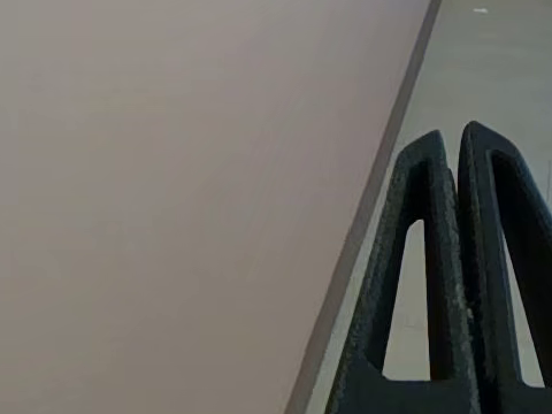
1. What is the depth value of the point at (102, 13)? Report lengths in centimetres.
43.2
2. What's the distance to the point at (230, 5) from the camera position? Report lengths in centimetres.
59.8
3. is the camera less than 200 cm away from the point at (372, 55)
Yes
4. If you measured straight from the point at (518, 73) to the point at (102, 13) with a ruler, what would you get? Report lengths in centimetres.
113.2
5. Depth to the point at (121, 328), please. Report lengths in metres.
0.492
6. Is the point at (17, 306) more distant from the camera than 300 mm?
Yes
